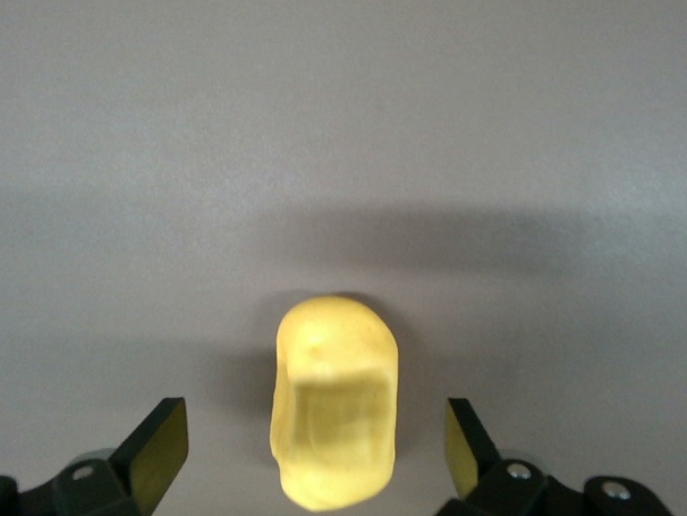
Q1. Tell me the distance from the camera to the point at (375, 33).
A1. About 19.9 centimetres.

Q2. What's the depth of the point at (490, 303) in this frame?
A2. About 20.9 centimetres.

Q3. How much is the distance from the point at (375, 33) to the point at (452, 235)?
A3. About 9.9 centimetres.

